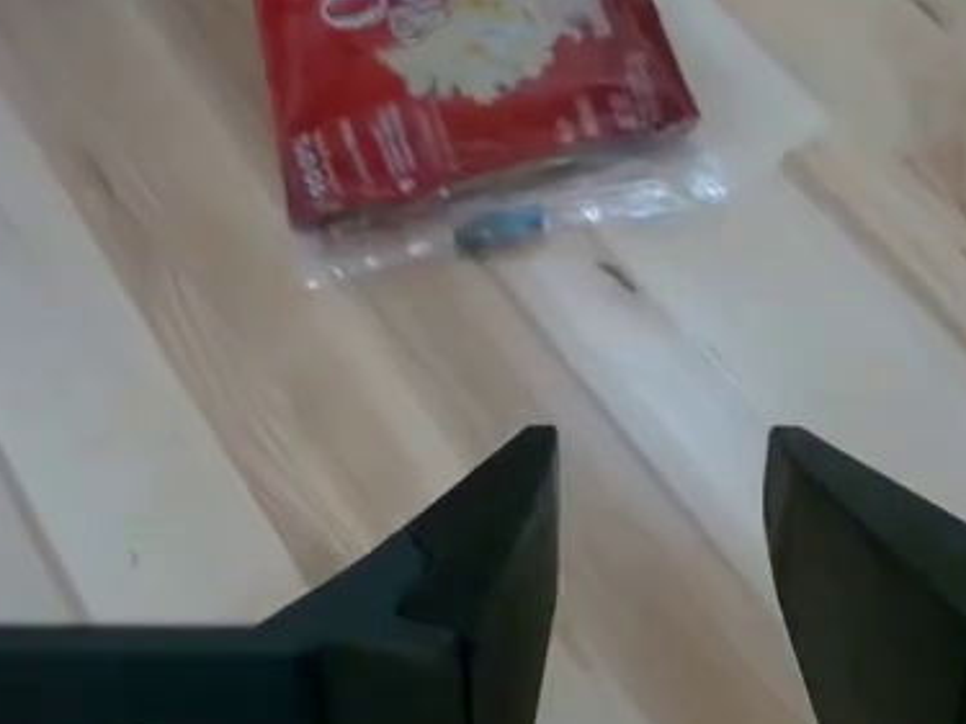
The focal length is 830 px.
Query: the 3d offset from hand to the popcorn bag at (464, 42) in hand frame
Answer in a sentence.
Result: In gripper coordinates, the offset from the fingertips to the popcorn bag at (464, 42) is 4.3 centimetres to the left, 4.8 centimetres up and 13.0 centimetres forward.
